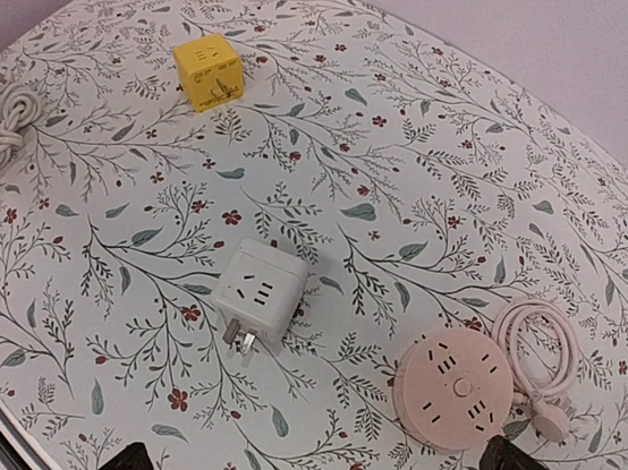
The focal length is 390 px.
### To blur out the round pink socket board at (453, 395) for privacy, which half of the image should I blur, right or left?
right

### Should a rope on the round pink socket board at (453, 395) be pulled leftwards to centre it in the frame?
yes

